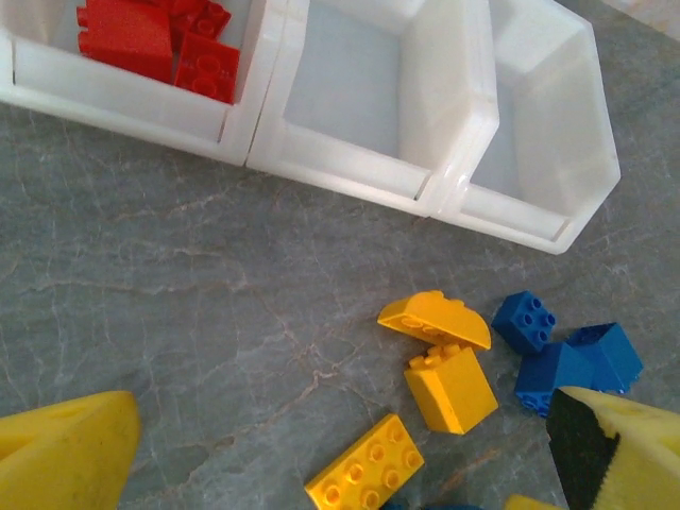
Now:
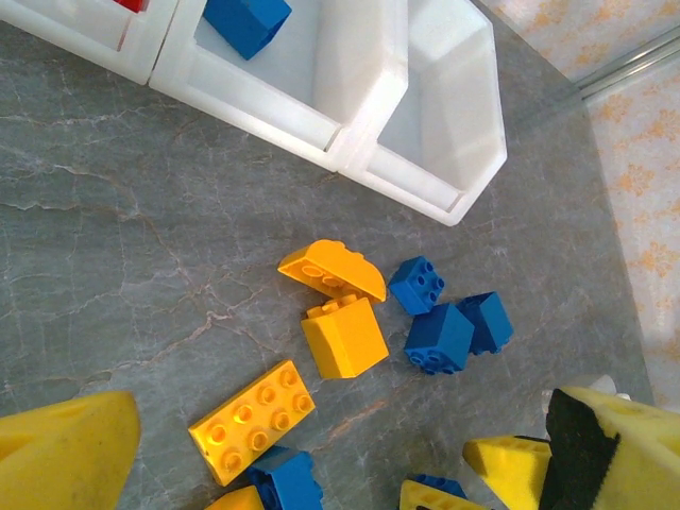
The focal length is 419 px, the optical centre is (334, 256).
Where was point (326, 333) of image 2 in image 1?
[431, 386]
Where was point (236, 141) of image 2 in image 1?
[328, 198]
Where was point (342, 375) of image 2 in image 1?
[450, 429]
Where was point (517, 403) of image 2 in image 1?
hidden
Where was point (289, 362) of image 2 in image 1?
[395, 417]
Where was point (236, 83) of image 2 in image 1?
[325, 151]
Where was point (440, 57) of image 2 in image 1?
[532, 68]
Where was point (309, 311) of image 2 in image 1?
[412, 362]
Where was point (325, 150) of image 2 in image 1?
[416, 198]
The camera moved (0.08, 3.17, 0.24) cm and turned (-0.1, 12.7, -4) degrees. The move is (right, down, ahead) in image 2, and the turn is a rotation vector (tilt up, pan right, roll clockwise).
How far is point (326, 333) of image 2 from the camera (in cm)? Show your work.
In image 1: (431, 386)
Lens distortion: small
Without the rotation = (431, 386) rotated by (0.1, -12.7, 4) degrees = (328, 385)
Parallax in y = 385 - 333 = 52 px
Pixels from centre = 385 - 256 = 129 px
Depth = (focal length * move down - pixels from centre * move ahead) / parallax = (419 * 3.17 - 129 * 0.24) / 52 = (1328.23 - 30.96) / 52 = 1297.27 / 52 = 24.9 cm
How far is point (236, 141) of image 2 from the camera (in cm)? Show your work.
In image 1: (328, 198)
Lens distortion: small
Without the rotation = (328, 198) rotated by (0.1, -12.7, 4) degrees = (238, 192)
Parallax in y = 192 - 141 = 51 px
Pixels from centre = 192 - 256 = -64 px
Depth = (focal length * move down - pixels from centre * move ahead) / parallax = (419 * 3.17 - (-64) * 0.24) / 51 = (1328.23 - (-15.36)) / 51 = 1343.59 / 51 = 26.3 cm
